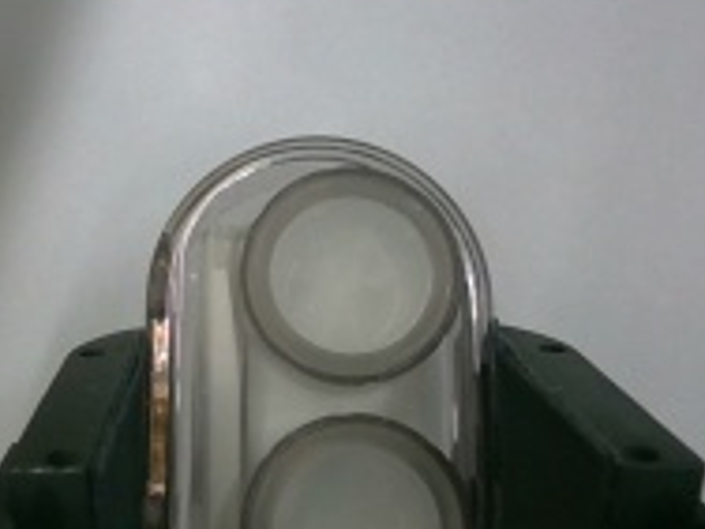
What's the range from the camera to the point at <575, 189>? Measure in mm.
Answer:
144 millimeters.
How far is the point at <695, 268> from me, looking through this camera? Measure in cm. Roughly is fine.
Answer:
14 centimeters.
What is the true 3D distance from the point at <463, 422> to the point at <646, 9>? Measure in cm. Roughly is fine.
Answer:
10 centimeters.
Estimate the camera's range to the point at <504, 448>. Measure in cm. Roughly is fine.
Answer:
9 centimeters.
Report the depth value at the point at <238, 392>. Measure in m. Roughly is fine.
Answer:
0.08 meters.
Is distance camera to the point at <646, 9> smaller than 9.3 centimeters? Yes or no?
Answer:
No.
